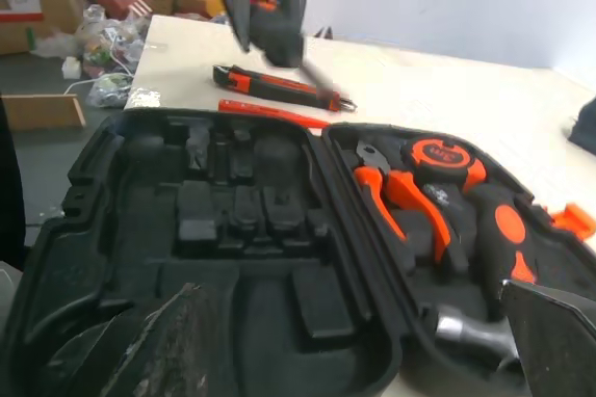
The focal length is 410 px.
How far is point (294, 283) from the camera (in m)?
0.207
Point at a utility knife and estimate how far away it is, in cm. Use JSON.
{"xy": [271, 84], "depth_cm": 44.3}
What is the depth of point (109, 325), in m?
0.068
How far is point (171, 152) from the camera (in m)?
0.297
